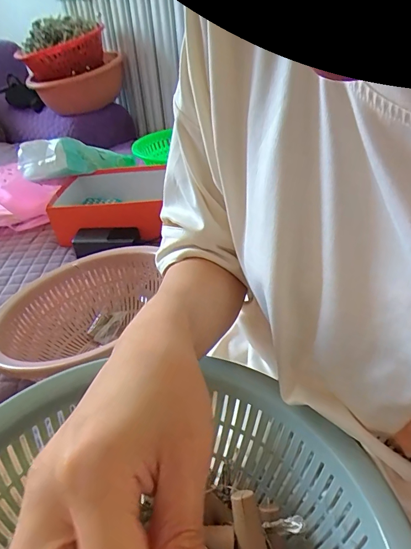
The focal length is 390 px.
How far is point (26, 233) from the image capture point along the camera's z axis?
87.7cm

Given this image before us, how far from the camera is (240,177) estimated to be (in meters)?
0.26

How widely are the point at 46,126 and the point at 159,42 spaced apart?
486 millimetres

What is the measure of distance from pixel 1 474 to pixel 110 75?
4.582 ft

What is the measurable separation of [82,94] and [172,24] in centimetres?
38.9

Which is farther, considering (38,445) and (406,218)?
(38,445)

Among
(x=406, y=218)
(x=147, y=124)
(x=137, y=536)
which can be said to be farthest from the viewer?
(x=147, y=124)

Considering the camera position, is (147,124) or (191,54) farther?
(147,124)

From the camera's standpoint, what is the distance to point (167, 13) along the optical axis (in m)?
1.17

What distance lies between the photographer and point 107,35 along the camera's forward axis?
1304mm

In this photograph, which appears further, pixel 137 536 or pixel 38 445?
pixel 38 445

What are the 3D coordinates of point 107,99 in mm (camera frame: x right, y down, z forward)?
(-360, -642, 1418)

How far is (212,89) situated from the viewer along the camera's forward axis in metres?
0.24

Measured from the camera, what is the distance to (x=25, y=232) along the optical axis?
883mm

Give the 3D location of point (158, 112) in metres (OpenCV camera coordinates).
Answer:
(-0.171, -0.587, 1.399)

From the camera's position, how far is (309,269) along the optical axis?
0.24 m

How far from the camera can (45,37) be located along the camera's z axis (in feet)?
3.82

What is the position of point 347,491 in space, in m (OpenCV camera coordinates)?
(0.094, 0.142, 0.254)

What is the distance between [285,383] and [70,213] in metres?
0.65

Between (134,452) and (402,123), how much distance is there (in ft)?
0.58

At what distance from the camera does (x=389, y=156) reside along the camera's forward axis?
18.5 centimetres

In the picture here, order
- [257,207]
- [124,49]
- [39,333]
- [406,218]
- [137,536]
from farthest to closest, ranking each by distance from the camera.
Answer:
[124,49] > [39,333] > [257,207] > [406,218] > [137,536]

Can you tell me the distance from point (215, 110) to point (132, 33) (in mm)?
1280
